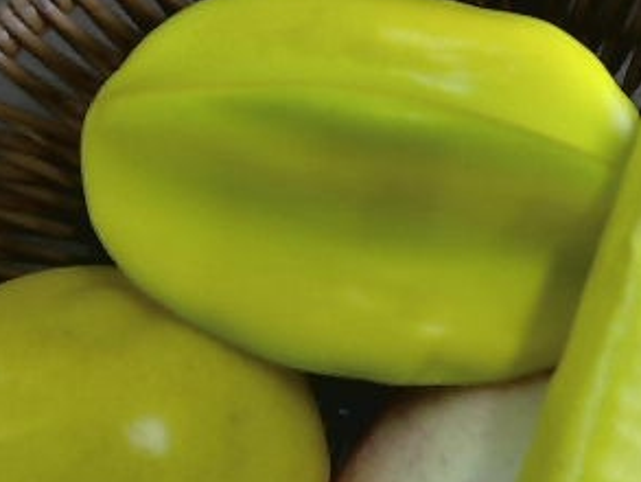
**Question:** Checking: how far is point (532, 108) from my camera right now? Tell me briefly.
**Answer:** Maybe 6 inches.

**Question:** Tell me how far into the scene point (473, 325) sits, measured from the camera. Answer in a sentence.
**Answer:** The depth is 6 inches.

**Question:** Measure how far point (92, 5) and point (633, 182) are from each other. Tell me briefly.
**Answer:** About 4 inches apart.

**Question:** What's the camera depth reading for point (92, 5)? Answer in a sentence.
**Answer:** I'd estimate 7 inches.

